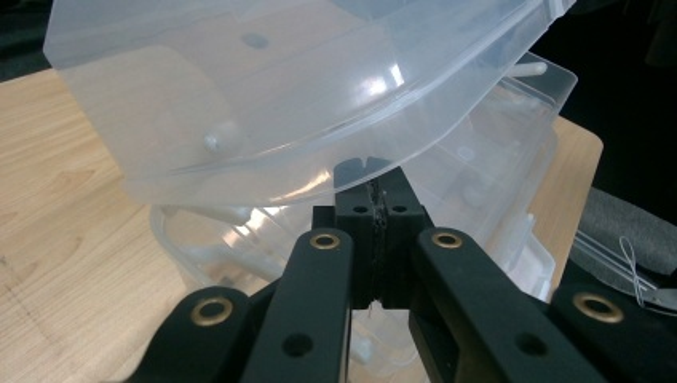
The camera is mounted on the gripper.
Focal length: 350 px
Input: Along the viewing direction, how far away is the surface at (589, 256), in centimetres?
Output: approximately 110.1 centimetres
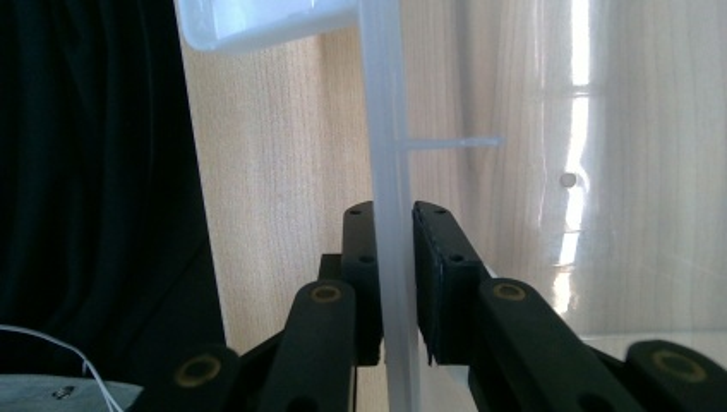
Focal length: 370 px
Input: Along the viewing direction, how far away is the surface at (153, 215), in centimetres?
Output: approximately 20.4 centimetres
